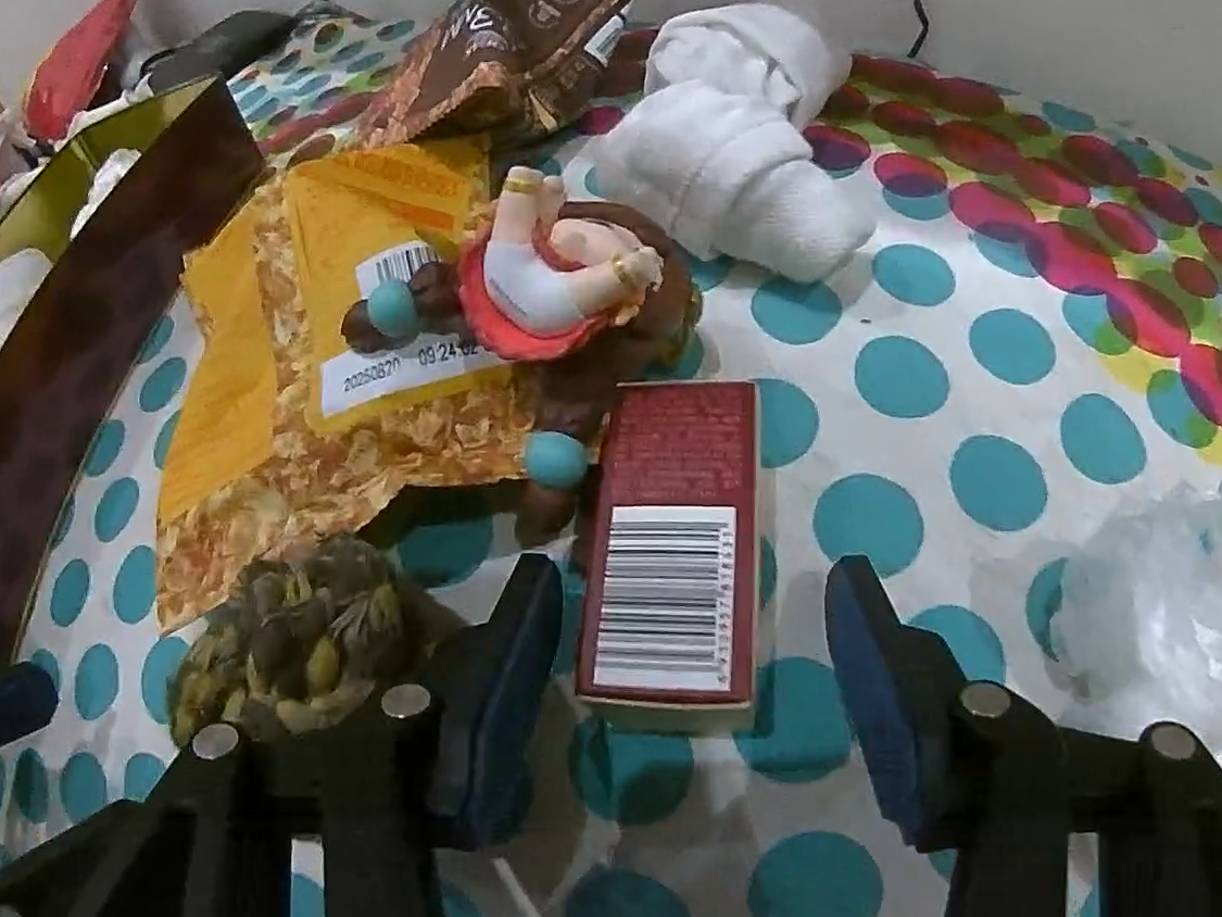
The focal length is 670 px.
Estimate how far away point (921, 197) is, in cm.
20.1
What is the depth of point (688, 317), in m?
0.150
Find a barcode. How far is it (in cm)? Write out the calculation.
Position in the image: (667, 597)
Opposite edges: (601, 594), (733, 600)
Size in pixels = sqrt((733 - 601)^2 + (600 - 594)^2) = 132 px
Real size ≈ 2.2 cm
Depth = focal length * real size / size in pixels = 670 * 2.2 / 132 = 11.2 cm
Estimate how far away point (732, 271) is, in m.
0.188
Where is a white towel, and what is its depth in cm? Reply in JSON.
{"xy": [757, 48], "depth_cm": 18.8}
